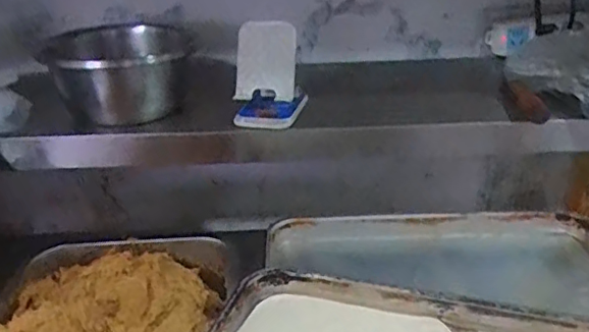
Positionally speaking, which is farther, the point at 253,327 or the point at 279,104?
the point at 279,104

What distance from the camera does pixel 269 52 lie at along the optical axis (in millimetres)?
703

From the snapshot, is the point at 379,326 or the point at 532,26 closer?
the point at 379,326

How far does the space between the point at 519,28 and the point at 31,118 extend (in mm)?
714

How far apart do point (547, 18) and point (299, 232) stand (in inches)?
19.65

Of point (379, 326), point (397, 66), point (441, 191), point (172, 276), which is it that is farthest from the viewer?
point (441, 191)

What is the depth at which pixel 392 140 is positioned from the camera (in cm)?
97.9

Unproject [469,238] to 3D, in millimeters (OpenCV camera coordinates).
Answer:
(222, 92, 749)

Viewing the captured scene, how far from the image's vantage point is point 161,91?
29.75 inches

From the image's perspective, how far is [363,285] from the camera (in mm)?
577

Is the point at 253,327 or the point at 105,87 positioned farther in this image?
the point at 105,87

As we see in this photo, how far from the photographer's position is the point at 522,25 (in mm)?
903

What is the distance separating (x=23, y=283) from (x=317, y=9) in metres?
0.597

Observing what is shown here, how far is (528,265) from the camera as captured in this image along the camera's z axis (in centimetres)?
68.3

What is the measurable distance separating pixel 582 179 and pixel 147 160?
668 mm

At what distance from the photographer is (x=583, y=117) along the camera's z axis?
2.298 feet

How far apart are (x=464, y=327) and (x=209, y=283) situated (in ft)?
1.069

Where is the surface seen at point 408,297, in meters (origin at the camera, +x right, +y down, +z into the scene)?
(0.108, 0.126, 0.562)

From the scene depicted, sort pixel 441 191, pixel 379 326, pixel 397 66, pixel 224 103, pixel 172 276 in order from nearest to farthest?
pixel 379 326, pixel 172 276, pixel 224 103, pixel 397 66, pixel 441 191

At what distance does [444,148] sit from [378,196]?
0.473 feet

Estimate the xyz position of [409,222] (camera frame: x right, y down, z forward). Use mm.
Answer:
(145, 72, 749)

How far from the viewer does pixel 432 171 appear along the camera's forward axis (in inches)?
41.40

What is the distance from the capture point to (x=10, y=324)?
0.570 metres
